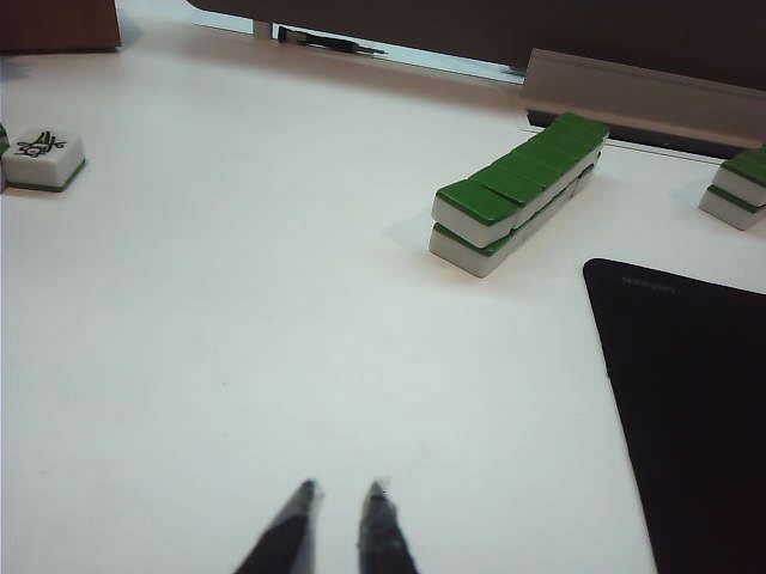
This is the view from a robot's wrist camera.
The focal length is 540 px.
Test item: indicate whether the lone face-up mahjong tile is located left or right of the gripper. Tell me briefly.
From what I can see, left.
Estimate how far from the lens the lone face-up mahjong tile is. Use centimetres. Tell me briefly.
About 34.2 centimeters from the camera.
